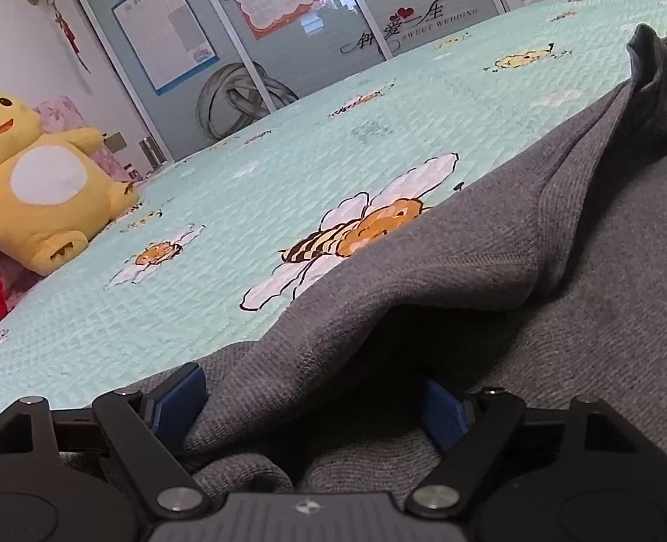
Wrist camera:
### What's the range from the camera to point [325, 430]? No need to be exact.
about 5 inches

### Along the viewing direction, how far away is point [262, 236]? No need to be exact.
about 15 inches

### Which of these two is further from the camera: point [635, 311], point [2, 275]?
point [2, 275]

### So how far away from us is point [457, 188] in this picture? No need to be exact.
about 11 inches

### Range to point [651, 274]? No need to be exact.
about 5 inches

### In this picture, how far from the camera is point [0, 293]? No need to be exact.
about 28 inches

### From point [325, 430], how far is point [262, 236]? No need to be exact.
about 11 inches

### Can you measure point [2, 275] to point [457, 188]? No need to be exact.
about 42 inches

